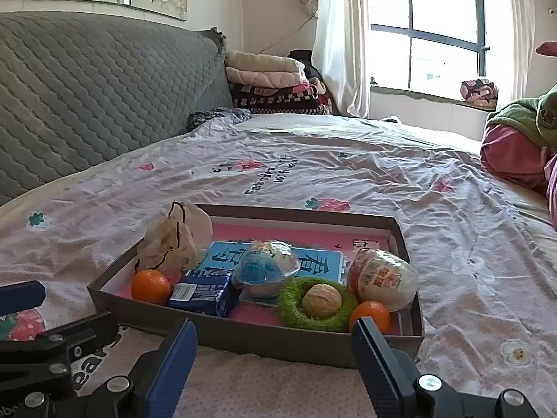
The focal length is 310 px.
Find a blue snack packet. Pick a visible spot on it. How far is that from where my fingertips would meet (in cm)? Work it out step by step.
Where the fingertips would meet: pixel (279, 328), depth ≈ 12.9 cm
Blue snack packet: pixel (200, 292), depth ≈ 26.2 cm
Forward = object depth − fingertip depth = 26.2 − 12.9 = 13.3 cm
Right of the fingertips ≈ -6.8 cm
Down from the fingertips ≈ 0.6 cm
Straight-line distance = √(forward² + right² + down²) = √(13.3² + (-6.8)² + 0.6²) = 14.9 cm
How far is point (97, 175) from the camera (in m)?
0.660
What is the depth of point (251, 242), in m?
0.397
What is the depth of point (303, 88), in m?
1.787
